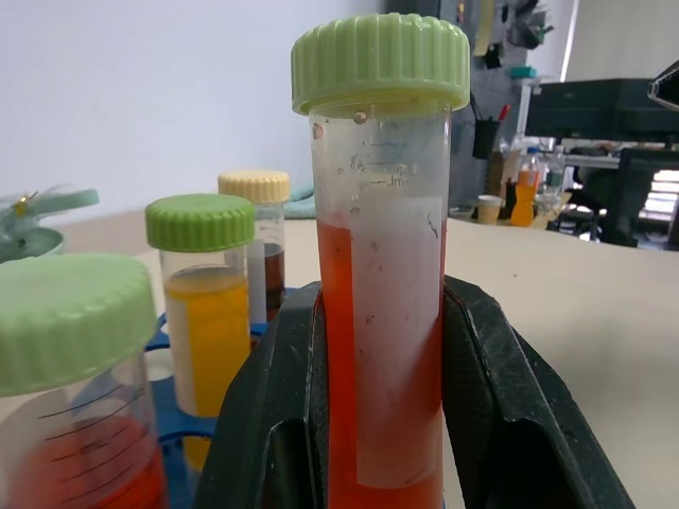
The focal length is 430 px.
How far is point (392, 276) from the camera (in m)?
0.077
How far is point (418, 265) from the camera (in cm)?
7.7
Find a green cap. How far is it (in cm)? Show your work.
Pixel: (187, 223)
Edge pixels: (146, 223), (253, 223)
Span in the image = 253 - 146 = 107 px
Physical span: about 3.3 cm
Depth = focal length * physical span / span in the image = 430 * 3.3 / 107 = 13.3 cm
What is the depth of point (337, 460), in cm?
9.1
